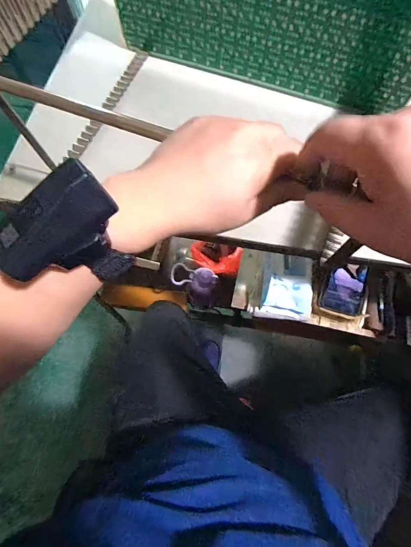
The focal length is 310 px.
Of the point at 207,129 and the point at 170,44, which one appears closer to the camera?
the point at 207,129

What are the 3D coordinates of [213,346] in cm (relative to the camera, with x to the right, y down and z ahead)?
(2.6, 24.4, 102.4)

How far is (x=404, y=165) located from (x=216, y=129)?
12.5 centimetres

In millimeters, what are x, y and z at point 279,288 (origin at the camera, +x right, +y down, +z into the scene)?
(142, 28, 589)

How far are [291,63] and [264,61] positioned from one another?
0.149 ft

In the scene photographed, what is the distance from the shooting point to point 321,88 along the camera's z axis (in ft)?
1.664

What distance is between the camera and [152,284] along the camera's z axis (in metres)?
0.908

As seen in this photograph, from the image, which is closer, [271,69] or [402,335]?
[271,69]

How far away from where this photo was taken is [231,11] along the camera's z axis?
1.505 ft

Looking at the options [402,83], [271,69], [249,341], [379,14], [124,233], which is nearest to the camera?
[124,233]

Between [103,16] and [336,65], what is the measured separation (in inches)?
18.88

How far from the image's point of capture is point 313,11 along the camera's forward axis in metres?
0.421

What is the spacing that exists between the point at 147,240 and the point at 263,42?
44.6cm

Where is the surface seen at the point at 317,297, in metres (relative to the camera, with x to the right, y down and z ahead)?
(0.226, 0.049, 0.624)

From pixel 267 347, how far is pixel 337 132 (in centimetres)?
102.0

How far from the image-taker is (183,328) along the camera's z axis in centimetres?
73.5

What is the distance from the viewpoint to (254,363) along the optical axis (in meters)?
1.110

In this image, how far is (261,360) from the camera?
1.113 meters

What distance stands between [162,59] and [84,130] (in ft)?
0.708

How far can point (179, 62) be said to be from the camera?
1.841ft

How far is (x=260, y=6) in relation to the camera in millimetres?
437

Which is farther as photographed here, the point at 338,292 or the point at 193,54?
the point at 338,292

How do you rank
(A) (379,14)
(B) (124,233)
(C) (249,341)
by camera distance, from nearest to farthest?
1. (B) (124,233)
2. (A) (379,14)
3. (C) (249,341)
